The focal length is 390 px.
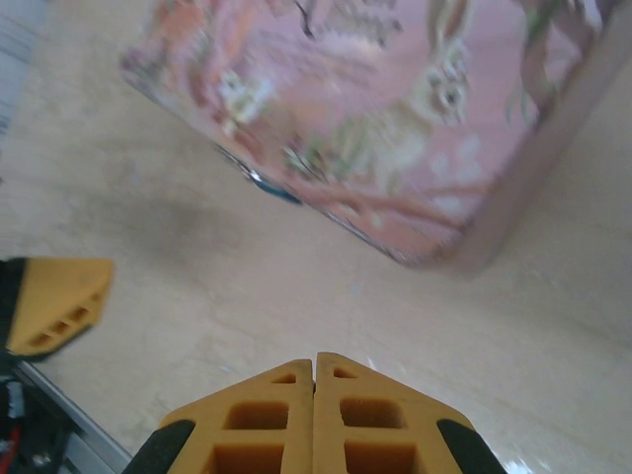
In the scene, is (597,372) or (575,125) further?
(575,125)

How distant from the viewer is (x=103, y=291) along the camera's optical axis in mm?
215

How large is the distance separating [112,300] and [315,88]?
0.947 feet

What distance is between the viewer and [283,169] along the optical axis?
0.17m

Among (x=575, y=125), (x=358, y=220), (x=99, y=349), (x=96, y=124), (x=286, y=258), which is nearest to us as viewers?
(x=358, y=220)

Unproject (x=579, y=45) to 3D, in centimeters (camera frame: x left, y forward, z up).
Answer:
(-7.9, 11.5, 5.6)

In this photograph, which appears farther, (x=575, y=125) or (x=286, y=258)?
(x=286, y=258)

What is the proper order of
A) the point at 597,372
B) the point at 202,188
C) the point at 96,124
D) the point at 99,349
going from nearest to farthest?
the point at 597,372
the point at 202,188
the point at 99,349
the point at 96,124

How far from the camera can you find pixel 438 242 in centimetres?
12.6

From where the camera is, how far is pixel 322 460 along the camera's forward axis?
5.4cm

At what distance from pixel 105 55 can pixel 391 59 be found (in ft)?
1.38

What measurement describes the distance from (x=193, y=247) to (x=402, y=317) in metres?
0.18

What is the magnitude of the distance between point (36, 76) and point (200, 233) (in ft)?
1.40

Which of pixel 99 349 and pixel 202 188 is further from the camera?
pixel 99 349

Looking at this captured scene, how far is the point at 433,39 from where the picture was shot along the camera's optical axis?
14.1cm

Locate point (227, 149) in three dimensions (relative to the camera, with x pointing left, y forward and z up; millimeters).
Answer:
(41, 186, 41)

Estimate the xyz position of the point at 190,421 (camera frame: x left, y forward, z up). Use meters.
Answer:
(0.021, 0.064, -0.031)

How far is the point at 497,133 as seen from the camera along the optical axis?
12.3 cm

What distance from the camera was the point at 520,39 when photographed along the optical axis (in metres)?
0.12

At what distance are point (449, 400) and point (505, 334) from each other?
4.2 cm

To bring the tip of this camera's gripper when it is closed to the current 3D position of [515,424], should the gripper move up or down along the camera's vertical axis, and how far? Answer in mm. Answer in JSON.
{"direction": "down", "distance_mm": 53}

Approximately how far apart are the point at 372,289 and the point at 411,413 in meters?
0.16

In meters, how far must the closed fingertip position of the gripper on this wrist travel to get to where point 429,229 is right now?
0.06

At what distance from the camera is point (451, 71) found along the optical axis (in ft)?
0.44

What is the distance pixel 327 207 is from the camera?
0.15 metres

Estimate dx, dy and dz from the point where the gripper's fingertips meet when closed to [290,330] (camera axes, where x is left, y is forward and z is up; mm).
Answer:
(15, 154, -27)

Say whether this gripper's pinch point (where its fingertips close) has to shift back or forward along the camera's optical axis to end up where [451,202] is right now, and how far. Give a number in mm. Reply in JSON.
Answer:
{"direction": "forward", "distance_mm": 32}
